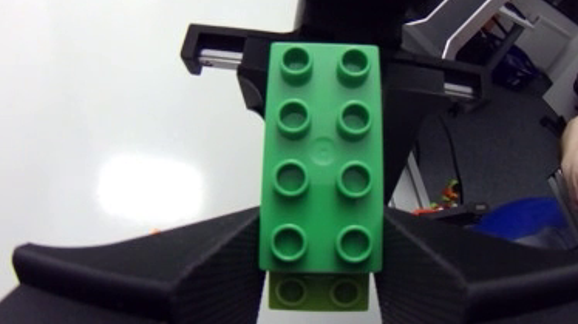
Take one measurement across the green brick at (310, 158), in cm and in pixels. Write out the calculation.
Real size: about 3.1 cm
Opposite edges: (265, 158), (382, 158)
Size in the image = 382 - 265 = 117 px
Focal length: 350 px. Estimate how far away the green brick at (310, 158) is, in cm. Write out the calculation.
Depth = focal length * real size / size in the image = 350 * 3.1 / 117 = 9.3 cm
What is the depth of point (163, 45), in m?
0.480
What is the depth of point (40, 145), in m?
0.301
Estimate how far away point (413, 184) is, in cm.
41.6
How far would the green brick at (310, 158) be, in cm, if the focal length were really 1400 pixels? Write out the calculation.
Depth = focal length * real size / size in the image = 1400 * 3.1 / 117 = 37.1 cm
